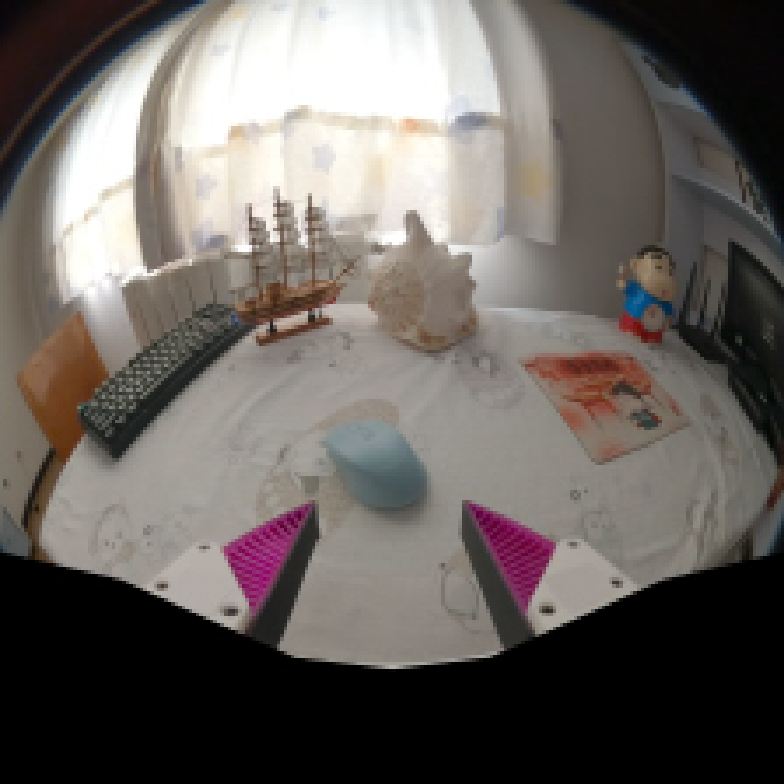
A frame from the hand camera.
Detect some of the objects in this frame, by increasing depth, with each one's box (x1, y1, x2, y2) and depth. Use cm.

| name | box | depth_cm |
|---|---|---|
| light blue computer mouse | [322, 420, 427, 511] | 23.1 |
| red illustrated mouse pad | [522, 354, 690, 462] | 34.1 |
| large white seashell | [368, 210, 480, 350] | 41.3 |
| wooden model sailing ship | [234, 192, 357, 346] | 43.0 |

